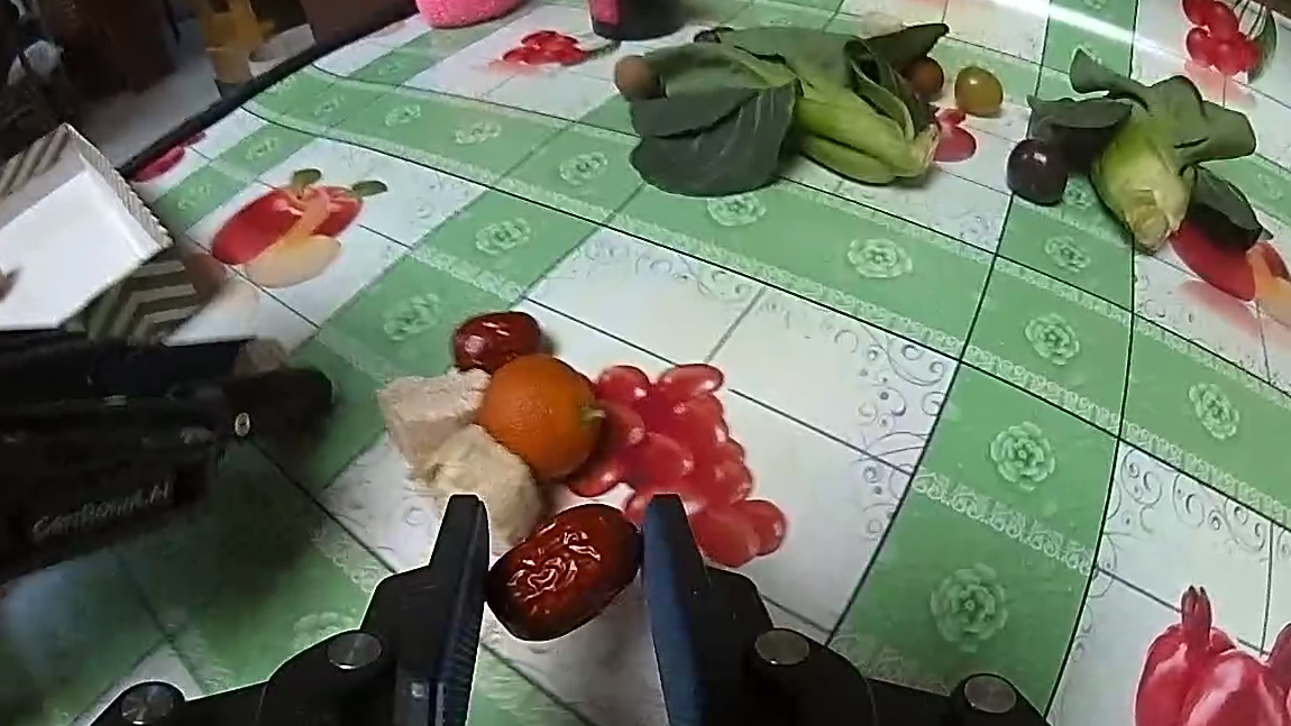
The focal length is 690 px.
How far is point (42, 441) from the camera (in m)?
0.112
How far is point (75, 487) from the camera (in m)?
0.107
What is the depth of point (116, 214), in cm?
32.6
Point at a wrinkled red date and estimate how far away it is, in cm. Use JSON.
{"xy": [567, 571], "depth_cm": 11.2}
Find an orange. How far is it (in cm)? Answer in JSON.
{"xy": [542, 409], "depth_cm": 16.6}
